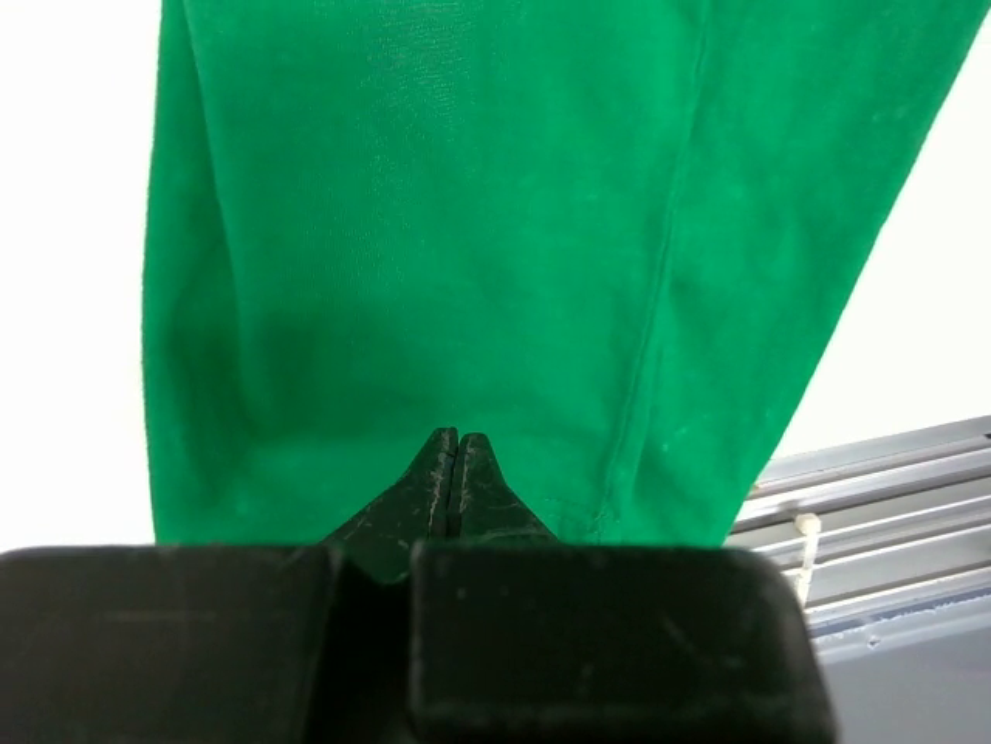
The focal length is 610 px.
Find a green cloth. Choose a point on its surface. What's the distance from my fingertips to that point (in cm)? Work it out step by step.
Where the fingertips would meet: at (461, 446), depth ≈ 14.9 cm
Green cloth: at (565, 228), depth ≈ 15.9 cm
Ahead = object depth - fingertip depth = 15.9 - 14.9 = 1.0 cm
Right of the fingertips ≈ 2.7 cm
Down from the fingertips ≈ -5.6 cm
Distance = √(ahead² + right² + down²) = √(1.0² + 2.7² + (-5.6)²) = 6.3 cm
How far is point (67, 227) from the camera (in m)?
0.142
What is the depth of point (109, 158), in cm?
13.6
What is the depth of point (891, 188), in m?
0.168
